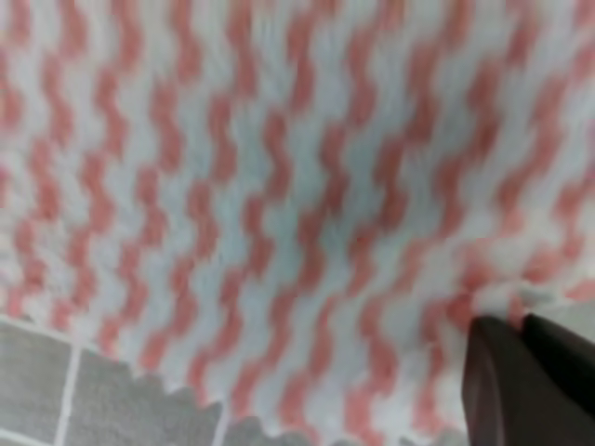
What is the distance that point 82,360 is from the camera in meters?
0.167

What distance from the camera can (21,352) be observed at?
0.170 metres

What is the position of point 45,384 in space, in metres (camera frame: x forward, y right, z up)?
(0.173, -0.074, -0.044)

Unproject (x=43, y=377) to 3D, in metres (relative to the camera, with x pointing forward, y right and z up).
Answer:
(0.173, -0.074, -0.042)

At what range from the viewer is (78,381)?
0.555 ft

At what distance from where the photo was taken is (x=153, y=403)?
165 millimetres

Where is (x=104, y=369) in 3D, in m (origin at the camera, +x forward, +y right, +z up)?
(0.166, -0.053, -0.038)

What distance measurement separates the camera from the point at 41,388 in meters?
0.173

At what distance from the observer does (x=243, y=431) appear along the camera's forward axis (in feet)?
0.533

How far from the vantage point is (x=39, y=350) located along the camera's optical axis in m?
0.168

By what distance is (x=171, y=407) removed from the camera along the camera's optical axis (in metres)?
0.165

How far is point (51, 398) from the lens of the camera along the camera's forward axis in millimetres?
173
